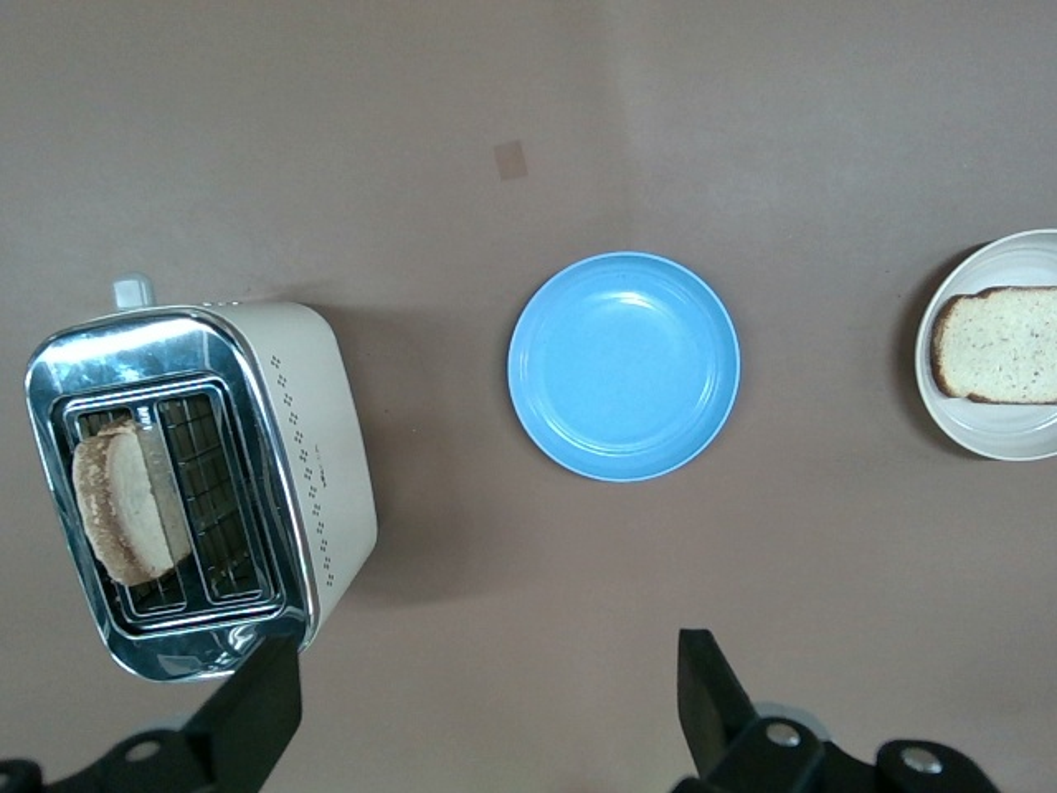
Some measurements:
Which side of the image centre is crowded by the slice located at (996,334), right or left? Answer: Right
If the goal is to get the speckled crust located at (993,289) nearer the photo's vertical midline, should I tap its left or right side? Answer: Right
If the image were cropped to keep only x >= width / 2, would the speckled crust located at (993,289) be cut out? Answer: No
